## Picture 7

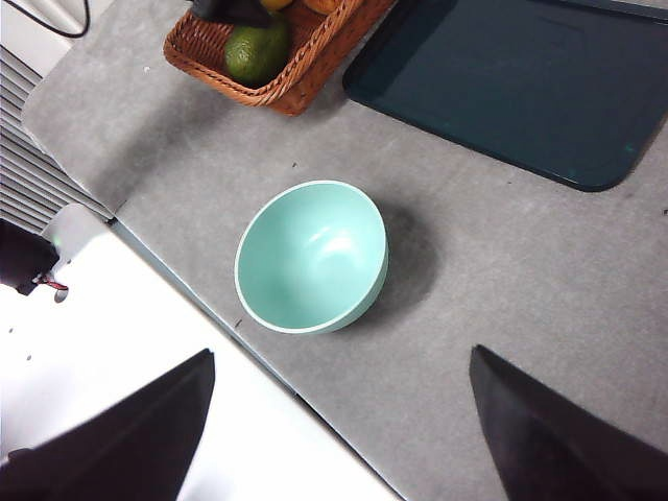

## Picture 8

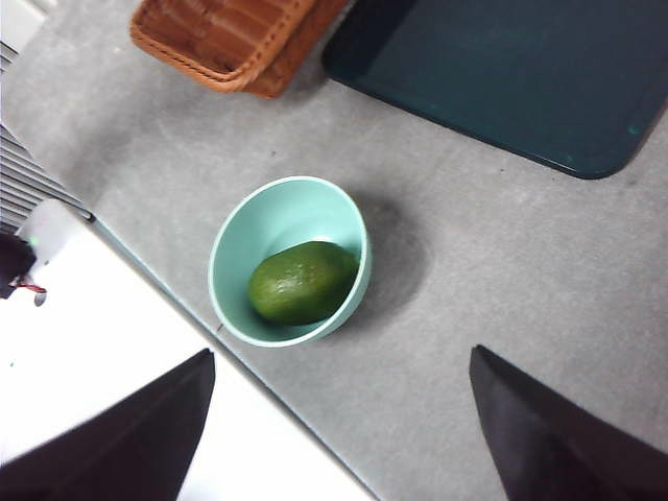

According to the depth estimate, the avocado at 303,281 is 12.2 inches from the camera.
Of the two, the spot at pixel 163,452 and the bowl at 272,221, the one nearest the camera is the spot at pixel 163,452.
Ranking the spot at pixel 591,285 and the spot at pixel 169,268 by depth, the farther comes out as the spot at pixel 169,268.
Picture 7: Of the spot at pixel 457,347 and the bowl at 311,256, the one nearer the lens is the spot at pixel 457,347.
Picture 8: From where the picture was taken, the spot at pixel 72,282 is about 18.6 inches away.
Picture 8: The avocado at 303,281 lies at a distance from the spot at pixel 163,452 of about 8.5 inches.
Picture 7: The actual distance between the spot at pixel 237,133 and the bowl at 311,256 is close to 7.4 inches.
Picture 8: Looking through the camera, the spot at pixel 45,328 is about 18.4 inches away.
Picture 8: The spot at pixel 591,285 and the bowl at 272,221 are 8.8 inches apart.
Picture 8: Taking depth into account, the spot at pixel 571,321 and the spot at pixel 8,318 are 20.9 inches apart.
